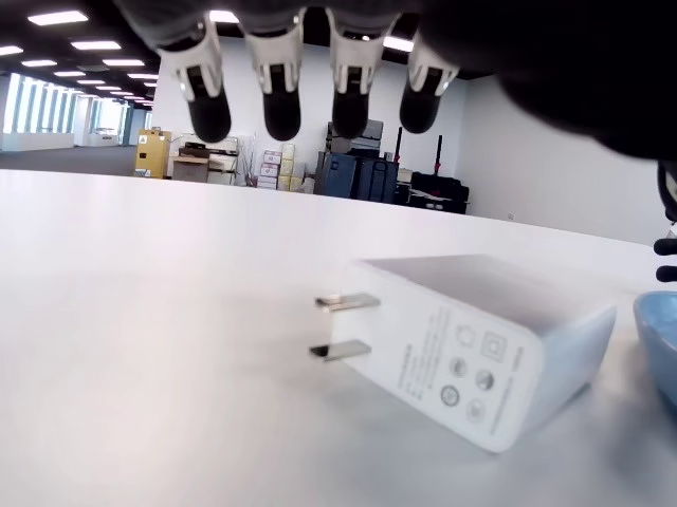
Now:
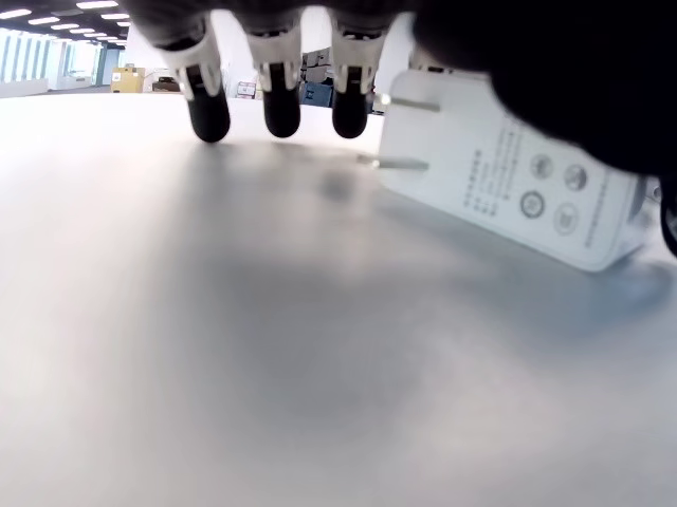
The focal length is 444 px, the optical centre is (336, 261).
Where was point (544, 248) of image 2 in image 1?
[457, 431]
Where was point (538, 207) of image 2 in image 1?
[454, 399]
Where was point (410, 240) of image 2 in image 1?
[338, 430]
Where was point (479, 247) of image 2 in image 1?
[396, 434]
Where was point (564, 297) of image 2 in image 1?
[448, 487]
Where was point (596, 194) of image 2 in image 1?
[500, 395]
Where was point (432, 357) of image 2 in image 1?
out of view
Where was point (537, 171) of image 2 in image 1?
[455, 370]
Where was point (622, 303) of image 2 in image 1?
[509, 486]
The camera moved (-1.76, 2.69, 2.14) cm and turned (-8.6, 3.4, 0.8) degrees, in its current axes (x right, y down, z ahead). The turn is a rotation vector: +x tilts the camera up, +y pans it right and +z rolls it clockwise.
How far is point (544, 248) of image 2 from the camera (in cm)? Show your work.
Match in image 1: (457, 431)
Lens distortion: too large to triangulate
Depth by eye ≈ 7.8 cm
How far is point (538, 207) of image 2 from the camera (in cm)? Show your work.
Match in image 1: (454, 399)
Lens distortion: too large to triangulate
Depth by eye ≈ 7.8 cm
